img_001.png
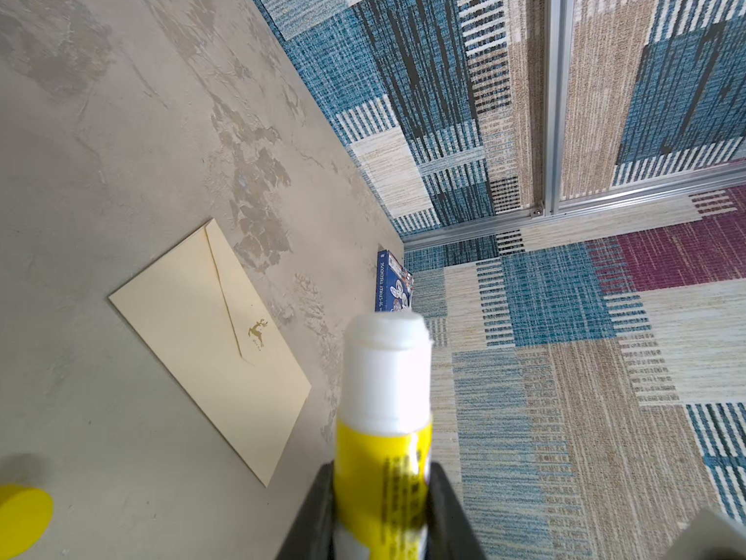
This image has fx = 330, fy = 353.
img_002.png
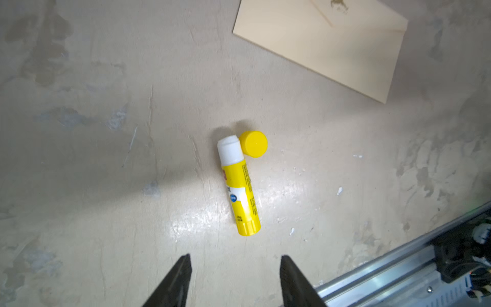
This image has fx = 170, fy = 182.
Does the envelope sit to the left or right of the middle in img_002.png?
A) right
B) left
A)
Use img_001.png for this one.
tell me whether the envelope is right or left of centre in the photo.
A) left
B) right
A)
